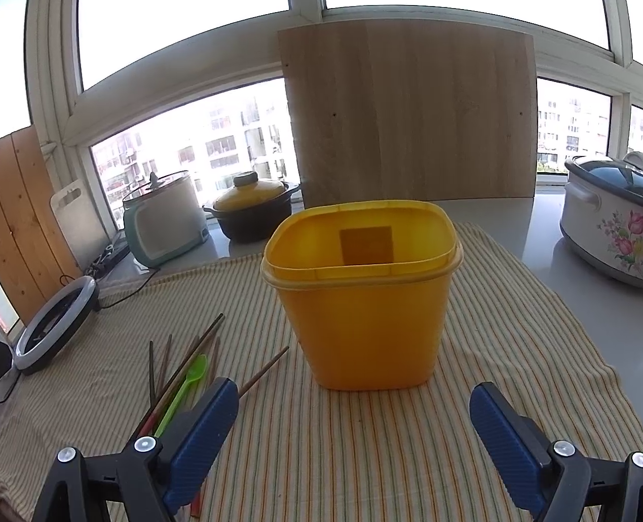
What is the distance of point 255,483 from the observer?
0.670 feet

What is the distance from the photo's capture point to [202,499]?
0.192 metres

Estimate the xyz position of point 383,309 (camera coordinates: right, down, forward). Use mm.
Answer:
(41, 32, 203)

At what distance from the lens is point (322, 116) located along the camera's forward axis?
58.4 cm

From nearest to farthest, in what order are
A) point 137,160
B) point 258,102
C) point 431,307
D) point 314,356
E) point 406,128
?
point 431,307
point 314,356
point 406,128
point 258,102
point 137,160

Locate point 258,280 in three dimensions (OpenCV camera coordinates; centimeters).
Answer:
(-9.7, 2.9, 46.9)

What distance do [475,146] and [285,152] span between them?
1.442ft

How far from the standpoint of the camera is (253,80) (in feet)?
1.984

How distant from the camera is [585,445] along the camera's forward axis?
0.156 metres

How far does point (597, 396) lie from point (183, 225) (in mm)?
718

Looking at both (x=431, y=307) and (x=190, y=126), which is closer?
(x=431, y=307)

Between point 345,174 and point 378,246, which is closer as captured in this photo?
point 378,246

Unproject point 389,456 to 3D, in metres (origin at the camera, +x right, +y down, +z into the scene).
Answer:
(0.052, 0.156, 0.209)

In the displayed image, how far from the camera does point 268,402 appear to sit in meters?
0.277

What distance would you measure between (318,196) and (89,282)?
1.677 ft

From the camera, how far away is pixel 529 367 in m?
0.247

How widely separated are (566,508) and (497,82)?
28.78 inches

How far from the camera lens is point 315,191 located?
659 millimetres

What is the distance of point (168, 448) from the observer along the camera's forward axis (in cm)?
6.5

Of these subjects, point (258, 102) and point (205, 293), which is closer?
point (205, 293)

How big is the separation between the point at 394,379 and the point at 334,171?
0.484 meters

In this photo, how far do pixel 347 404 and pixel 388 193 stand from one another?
1.631ft

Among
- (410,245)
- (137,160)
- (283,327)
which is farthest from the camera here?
(137,160)
